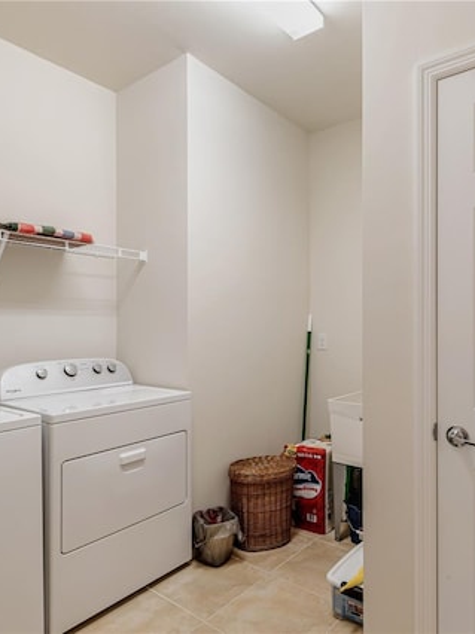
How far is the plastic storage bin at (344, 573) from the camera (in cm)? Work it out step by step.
Edge pixels: (361, 543), (360, 627)
True size ≈ 34.7 cm
Apparent size = √((361 - 360)² + (627 - 543)²) = 84 px
Focal length ≈ 500 px
Depth = focal length · true size / apparent size = 500 · 34.7 / 84 = 206.5 cm
